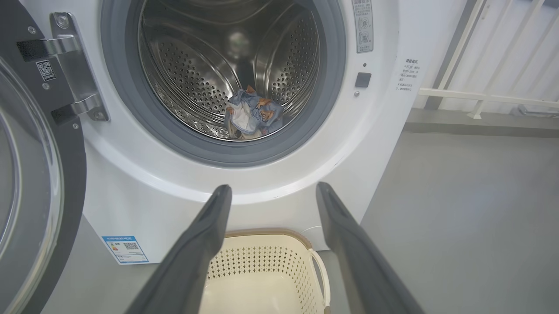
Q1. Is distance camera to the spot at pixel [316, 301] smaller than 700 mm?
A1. Yes.

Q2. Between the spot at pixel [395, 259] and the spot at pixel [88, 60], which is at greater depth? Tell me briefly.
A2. The spot at pixel [395, 259] is the farther one.

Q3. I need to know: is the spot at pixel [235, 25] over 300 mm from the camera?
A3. Yes.

